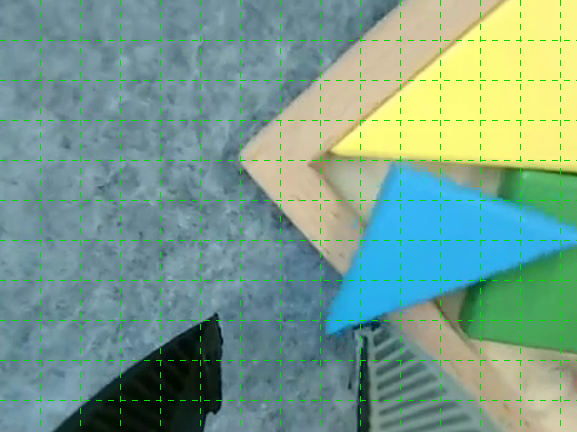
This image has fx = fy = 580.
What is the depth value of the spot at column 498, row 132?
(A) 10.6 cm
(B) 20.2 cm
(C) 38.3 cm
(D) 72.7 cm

(A)

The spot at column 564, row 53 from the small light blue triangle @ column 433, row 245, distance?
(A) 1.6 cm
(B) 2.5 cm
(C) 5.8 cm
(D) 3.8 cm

(D)

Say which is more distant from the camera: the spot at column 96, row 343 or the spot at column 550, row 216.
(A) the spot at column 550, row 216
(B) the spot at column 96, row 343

(B)

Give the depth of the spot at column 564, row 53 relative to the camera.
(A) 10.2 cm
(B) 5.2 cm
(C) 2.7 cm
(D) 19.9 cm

(A)

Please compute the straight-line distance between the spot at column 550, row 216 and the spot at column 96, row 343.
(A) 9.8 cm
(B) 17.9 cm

(A)

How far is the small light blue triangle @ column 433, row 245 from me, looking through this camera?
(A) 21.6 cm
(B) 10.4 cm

(B)

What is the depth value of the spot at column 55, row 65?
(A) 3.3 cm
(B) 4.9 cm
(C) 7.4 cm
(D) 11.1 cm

(D)

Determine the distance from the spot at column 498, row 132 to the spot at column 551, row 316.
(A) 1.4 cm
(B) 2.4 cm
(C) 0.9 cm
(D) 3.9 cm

(D)

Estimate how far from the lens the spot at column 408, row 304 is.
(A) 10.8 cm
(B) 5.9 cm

(A)

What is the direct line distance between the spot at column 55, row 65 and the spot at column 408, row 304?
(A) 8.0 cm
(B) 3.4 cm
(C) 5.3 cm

(A)

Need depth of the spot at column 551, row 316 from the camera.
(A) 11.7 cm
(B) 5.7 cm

(A)

